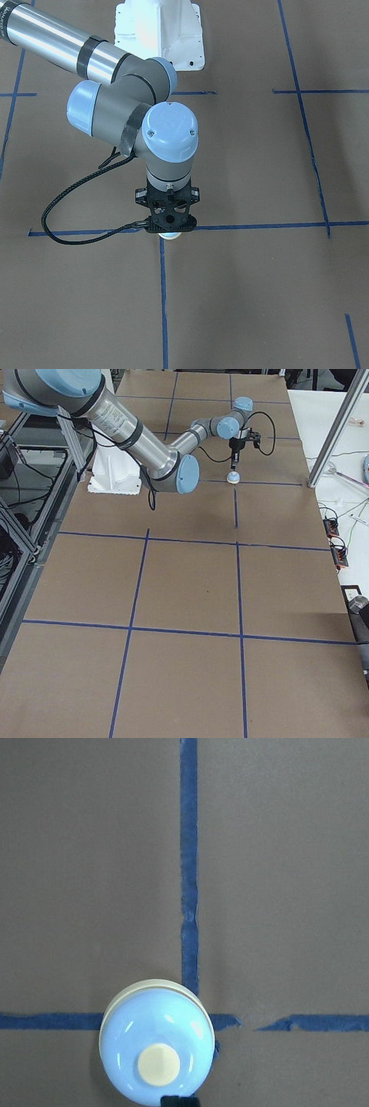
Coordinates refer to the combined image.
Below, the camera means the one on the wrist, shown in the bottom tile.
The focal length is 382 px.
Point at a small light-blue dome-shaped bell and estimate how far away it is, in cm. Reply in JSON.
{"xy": [158, 1055], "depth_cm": 18.0}
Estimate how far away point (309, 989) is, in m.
0.22
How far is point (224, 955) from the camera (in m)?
0.22
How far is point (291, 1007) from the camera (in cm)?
22.3
